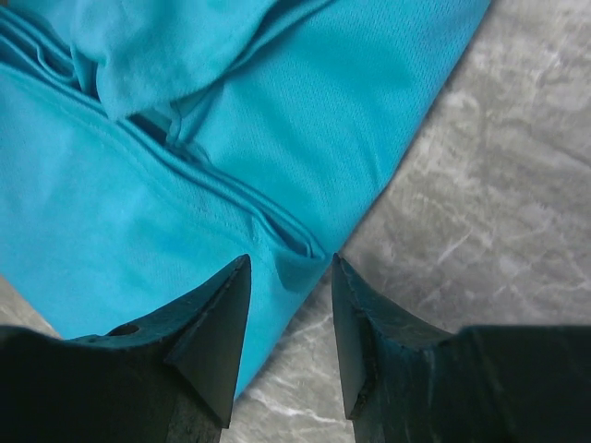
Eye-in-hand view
remaining fingertip advance to the teal cloth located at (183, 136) ... 6.3 cm.
end effector lateral offset to the teal cloth ... 5.4 cm to the left.
